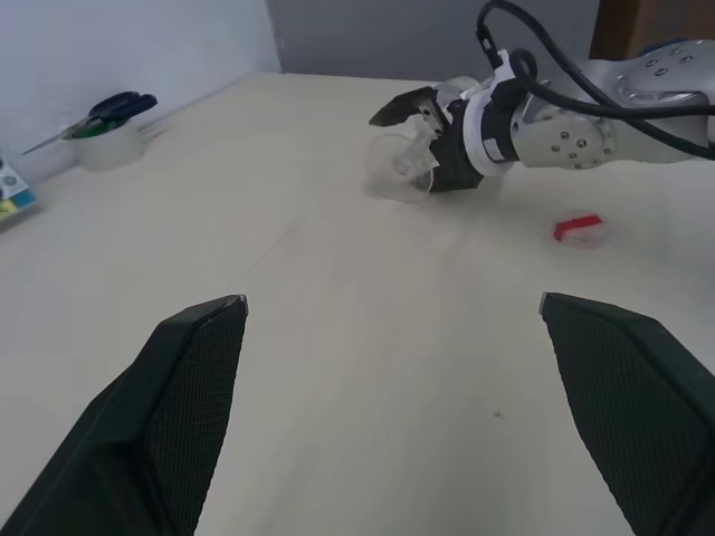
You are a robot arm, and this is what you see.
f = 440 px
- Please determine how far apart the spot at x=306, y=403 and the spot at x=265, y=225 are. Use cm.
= 20.5
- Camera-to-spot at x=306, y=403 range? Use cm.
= 26.1
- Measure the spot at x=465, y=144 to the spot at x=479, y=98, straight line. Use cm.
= 3.5
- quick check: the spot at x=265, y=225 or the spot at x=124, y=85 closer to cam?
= spot at x=265, y=225
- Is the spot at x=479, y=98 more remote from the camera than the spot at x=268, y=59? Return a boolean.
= false
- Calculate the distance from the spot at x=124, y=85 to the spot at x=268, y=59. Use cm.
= 31.2
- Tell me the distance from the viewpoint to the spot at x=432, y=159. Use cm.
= 37.6
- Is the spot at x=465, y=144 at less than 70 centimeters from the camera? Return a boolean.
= true
